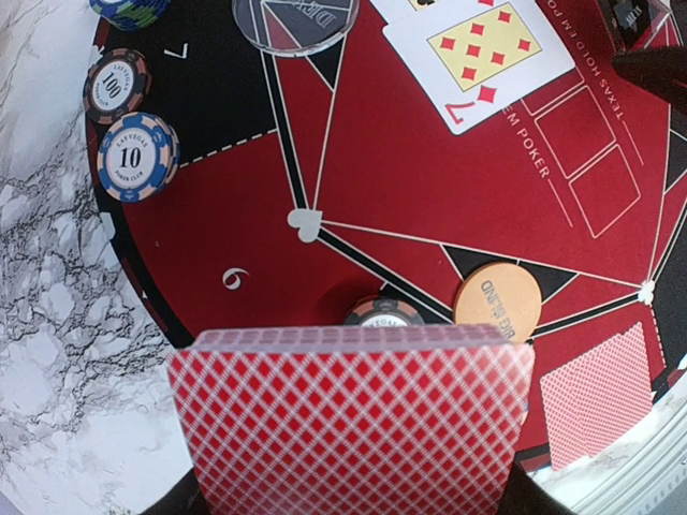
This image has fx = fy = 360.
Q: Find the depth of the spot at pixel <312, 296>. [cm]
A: 16.9
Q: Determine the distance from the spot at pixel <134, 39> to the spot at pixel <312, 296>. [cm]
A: 16.7
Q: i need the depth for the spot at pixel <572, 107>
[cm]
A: 15.4
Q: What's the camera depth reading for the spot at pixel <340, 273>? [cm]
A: 16.8
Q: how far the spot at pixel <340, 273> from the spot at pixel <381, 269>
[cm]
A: 1.9
